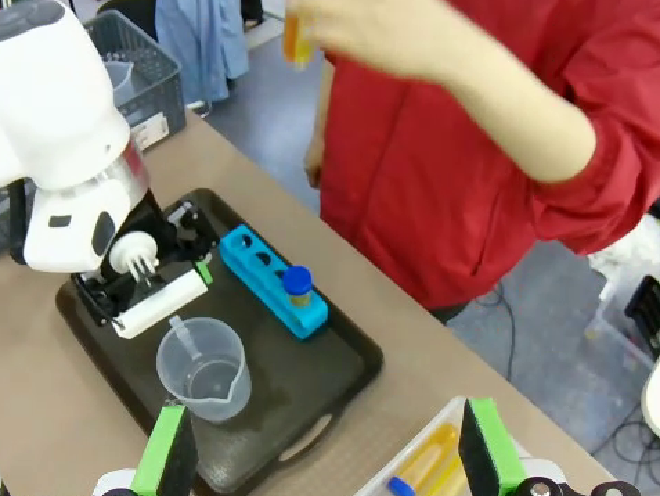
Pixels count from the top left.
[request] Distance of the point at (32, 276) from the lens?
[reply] 684 millimetres.
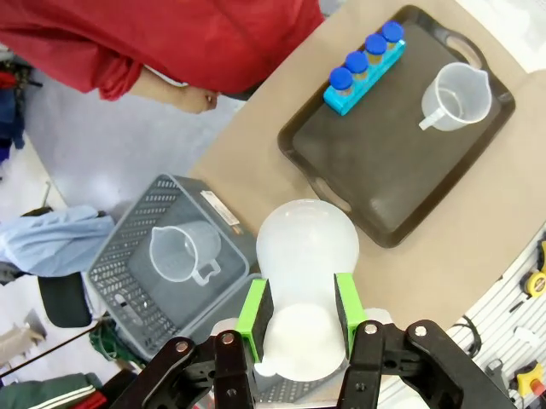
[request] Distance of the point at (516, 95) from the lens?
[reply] 446 millimetres.
